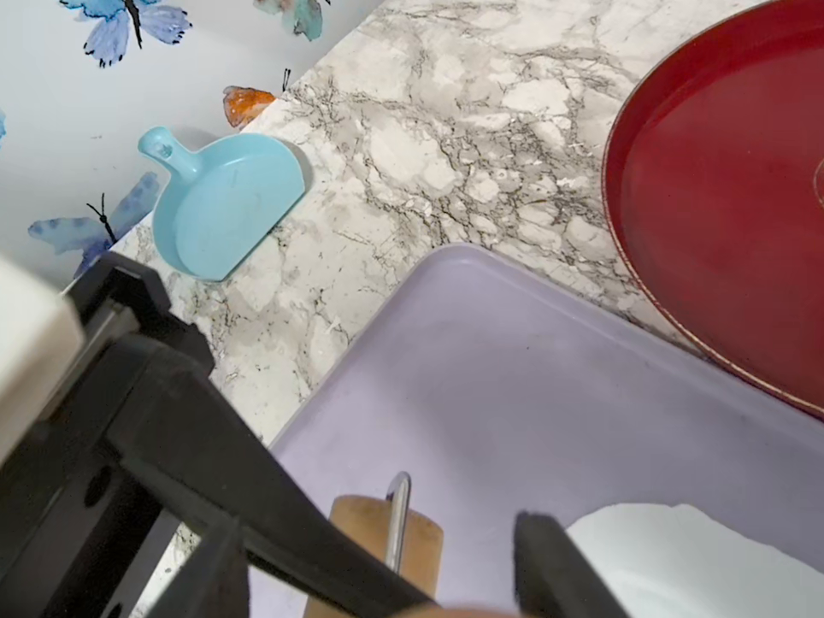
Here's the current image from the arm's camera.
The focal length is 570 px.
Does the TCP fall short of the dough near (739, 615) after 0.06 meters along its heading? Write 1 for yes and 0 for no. 1
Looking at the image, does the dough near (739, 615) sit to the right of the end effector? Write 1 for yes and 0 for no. 1
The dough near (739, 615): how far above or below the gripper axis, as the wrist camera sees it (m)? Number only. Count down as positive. 0.161
